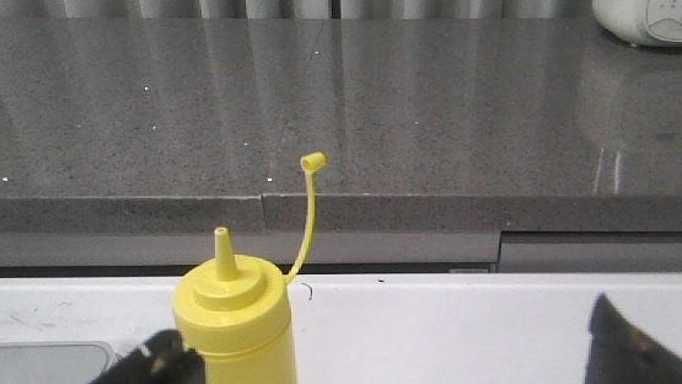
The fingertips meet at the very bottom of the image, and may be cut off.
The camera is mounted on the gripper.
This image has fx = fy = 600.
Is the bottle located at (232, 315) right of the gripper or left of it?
left
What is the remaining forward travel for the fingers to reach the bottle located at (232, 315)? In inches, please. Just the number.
6.8
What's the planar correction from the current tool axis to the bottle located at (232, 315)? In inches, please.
3.1 to the left; 3.7 down
